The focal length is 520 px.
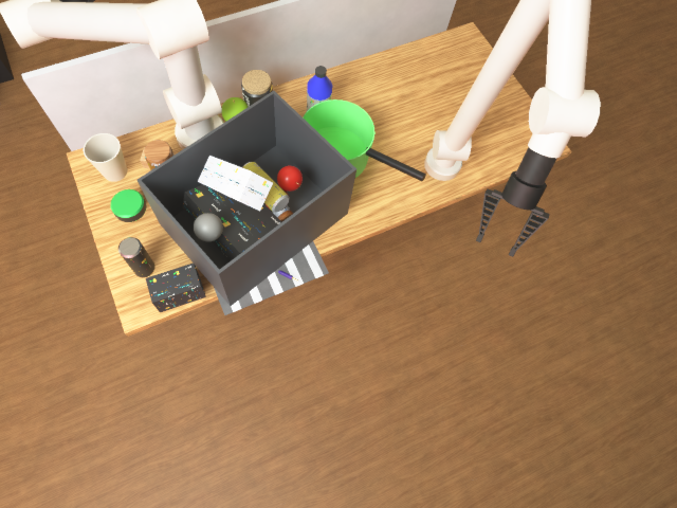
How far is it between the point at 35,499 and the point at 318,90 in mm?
1756

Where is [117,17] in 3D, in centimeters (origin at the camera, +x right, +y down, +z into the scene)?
(-47.8, -51.2, 110.4)

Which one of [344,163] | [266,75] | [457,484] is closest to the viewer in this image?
[344,163]

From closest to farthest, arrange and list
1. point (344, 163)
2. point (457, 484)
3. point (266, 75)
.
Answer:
point (344, 163) < point (266, 75) < point (457, 484)

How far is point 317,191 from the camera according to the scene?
4.661 ft

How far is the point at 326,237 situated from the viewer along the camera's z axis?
137.0 centimetres

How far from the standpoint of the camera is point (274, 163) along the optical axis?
56.90 inches

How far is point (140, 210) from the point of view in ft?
4.34

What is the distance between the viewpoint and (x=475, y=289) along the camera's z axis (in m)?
2.32

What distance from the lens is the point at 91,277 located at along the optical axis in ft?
7.20

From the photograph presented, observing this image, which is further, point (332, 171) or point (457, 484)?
point (457, 484)

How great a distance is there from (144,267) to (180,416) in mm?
987

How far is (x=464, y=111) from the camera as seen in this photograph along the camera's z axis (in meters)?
1.21

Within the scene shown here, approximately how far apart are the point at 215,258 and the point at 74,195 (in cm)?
139.6

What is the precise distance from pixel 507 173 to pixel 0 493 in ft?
6.79

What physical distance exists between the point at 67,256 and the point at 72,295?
188 mm

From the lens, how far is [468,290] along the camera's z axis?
7.585ft

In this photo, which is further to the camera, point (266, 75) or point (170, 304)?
point (266, 75)

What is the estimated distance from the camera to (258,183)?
111.3 centimetres

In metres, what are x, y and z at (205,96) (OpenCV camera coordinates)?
(-0.336, -0.397, 1.294)

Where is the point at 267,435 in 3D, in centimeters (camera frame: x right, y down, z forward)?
(-27.8, 70.5, 199.9)

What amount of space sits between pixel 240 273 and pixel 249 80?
597 mm
